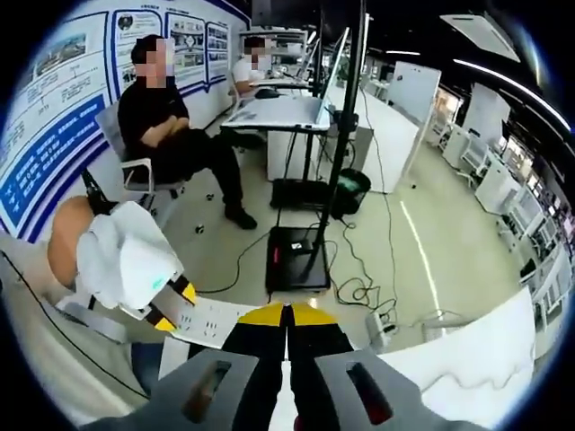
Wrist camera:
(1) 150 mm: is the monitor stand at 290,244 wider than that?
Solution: Yes.
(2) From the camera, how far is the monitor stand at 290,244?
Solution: Around 1162 mm.
